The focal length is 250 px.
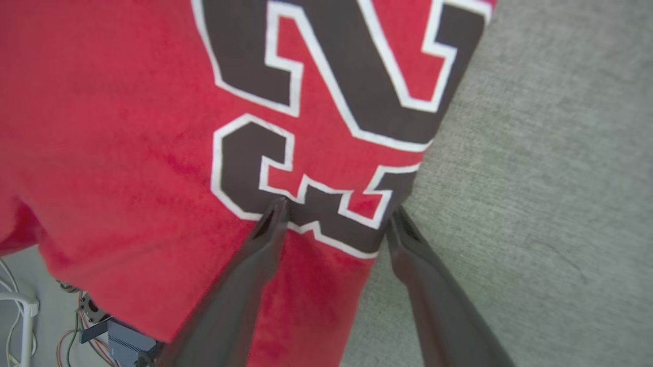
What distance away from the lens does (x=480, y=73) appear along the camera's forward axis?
7.2 centimetres

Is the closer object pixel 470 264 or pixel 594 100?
pixel 594 100

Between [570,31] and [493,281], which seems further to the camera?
[493,281]

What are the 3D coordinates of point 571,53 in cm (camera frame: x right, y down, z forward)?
(6.7, -3.5, 6.4)

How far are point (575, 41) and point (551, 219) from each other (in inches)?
2.00

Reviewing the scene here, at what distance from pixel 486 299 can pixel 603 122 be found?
65 mm

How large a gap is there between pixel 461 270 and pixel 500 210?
0.025 metres

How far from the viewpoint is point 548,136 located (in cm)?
7.0

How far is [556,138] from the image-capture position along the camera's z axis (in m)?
0.070

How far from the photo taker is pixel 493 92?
0.236 ft

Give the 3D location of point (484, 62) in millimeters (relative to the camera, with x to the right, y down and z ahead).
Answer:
(46, -35, 71)

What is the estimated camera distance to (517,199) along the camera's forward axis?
76 mm

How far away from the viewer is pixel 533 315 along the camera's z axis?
3.24 inches

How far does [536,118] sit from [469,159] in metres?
0.021

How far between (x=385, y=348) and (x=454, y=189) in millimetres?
76

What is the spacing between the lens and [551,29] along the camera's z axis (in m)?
0.064

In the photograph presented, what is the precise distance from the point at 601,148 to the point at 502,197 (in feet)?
0.093

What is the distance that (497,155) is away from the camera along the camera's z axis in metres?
0.075

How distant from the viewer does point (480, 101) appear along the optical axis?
0.241ft

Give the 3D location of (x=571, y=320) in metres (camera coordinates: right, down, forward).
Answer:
(0.082, 0.045, 0.078)
